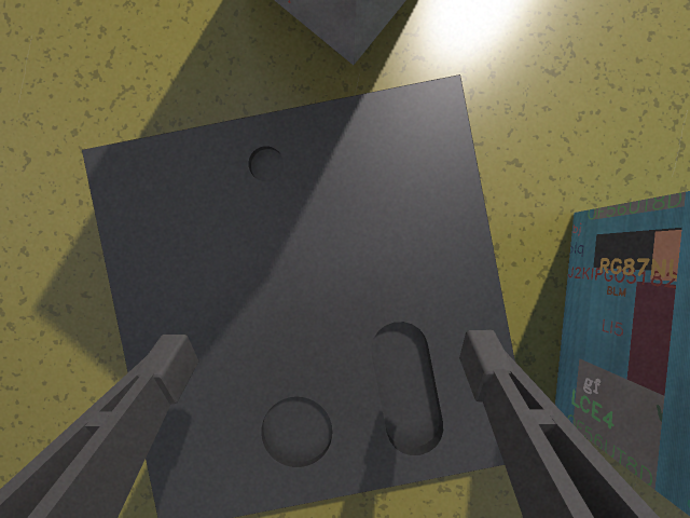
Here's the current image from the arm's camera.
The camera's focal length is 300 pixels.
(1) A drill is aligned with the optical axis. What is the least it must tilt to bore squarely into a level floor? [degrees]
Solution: About 1°.
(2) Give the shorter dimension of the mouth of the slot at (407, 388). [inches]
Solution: About 1 inch.
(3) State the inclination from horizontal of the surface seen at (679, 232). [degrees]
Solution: About 90°.
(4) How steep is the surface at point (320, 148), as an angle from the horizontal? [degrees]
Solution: About 0°.
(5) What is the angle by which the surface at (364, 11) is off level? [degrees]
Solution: About 90°.
